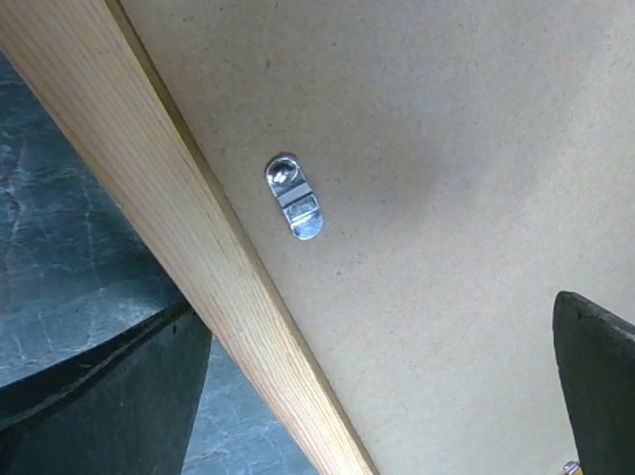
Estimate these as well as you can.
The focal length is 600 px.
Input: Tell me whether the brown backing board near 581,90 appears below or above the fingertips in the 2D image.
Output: Above
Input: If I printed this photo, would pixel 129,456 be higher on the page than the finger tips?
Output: No
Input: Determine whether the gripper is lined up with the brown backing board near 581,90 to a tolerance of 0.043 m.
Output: No
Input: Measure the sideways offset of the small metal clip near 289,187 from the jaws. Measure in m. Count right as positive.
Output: -0.020
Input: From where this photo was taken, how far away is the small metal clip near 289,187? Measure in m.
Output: 0.134
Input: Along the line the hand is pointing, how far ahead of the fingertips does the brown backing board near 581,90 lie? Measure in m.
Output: 0.053
